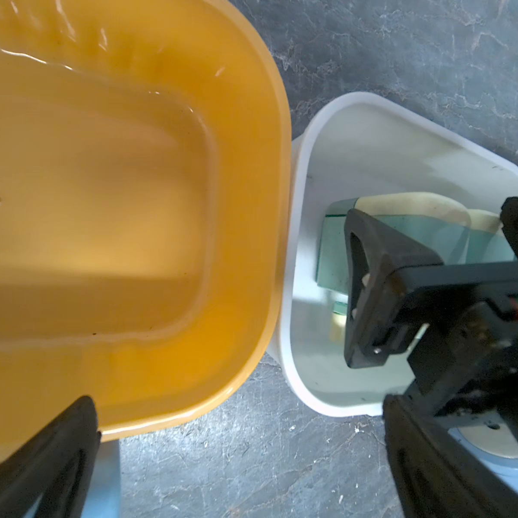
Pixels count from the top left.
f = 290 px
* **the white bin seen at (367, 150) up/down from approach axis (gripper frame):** 0.06 m up
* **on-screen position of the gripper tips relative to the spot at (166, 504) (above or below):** above
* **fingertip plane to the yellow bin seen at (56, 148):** 0.09 m
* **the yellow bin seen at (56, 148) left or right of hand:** left
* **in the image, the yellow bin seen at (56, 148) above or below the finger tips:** above
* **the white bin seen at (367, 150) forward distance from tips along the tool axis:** 0.15 m
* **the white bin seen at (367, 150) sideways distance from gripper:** 0.09 m to the right
